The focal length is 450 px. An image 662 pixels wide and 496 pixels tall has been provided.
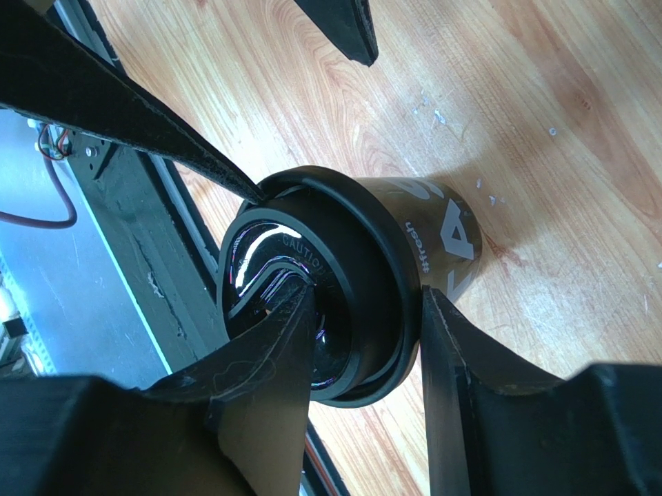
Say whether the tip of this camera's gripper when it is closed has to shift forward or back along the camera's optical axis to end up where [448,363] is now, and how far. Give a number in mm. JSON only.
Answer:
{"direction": "back", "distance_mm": 66}

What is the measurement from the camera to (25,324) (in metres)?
0.739

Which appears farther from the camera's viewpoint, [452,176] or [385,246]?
[452,176]

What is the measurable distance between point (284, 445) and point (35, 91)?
0.085 m

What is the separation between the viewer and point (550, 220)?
0.625ft

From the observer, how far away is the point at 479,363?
8.1 centimetres

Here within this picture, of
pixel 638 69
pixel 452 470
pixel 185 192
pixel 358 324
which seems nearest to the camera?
pixel 452 470

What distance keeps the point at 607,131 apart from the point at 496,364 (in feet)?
0.449

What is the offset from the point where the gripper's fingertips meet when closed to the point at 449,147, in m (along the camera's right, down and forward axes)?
(0.047, -0.066, 0.064)

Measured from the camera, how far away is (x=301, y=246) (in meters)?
0.142

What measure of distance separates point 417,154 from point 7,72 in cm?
17.6

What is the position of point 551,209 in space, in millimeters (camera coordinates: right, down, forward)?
(98, -17, 189)

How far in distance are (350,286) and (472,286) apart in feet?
0.376

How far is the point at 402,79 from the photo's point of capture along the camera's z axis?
0.727 ft

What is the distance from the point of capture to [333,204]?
0.141m

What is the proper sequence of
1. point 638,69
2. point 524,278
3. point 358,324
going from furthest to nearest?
point 524,278 > point 638,69 > point 358,324

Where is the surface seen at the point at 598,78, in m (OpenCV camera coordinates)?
(0.105, -0.067, 0.166)

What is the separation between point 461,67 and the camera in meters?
0.200

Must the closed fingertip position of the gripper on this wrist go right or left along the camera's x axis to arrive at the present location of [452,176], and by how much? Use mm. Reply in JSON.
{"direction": "right", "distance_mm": 49}

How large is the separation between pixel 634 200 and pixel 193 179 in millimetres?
302

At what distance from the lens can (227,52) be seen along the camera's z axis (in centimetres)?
30.0

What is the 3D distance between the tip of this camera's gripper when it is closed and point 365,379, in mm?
28

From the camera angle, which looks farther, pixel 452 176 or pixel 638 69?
pixel 452 176

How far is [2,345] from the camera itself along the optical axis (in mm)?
762

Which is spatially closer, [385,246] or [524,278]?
[385,246]

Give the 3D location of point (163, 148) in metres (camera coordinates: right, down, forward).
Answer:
(-0.042, -0.025, 0.116)
